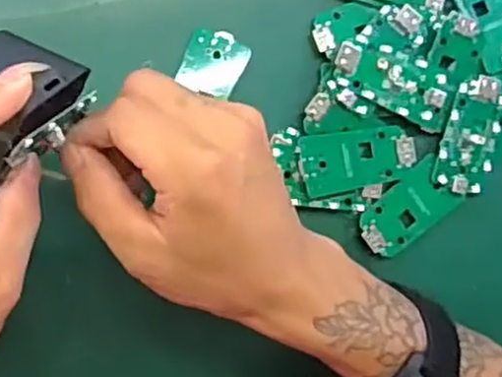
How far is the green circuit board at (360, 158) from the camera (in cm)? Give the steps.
Opposite edges: (298, 172), (423, 151)
Real size ≈ 6.8 cm
Apparent size = √((423 - 298)² + (172 - 151)²) = 127 px
Focal length ≈ 700 px
Depth = focal length × real size / apparent size = 700 × 6.8 / 127 = 37.5 cm
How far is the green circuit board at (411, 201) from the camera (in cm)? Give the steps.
Opposite edges: (369, 251), (447, 188)
Real size ≈ 5.5 cm
Apparent size = √((447 - 369)² + (251 - 188)²) = 100 px
Depth = focal length × real size / apparent size = 700 × 5.5 / 100 = 38.5 cm
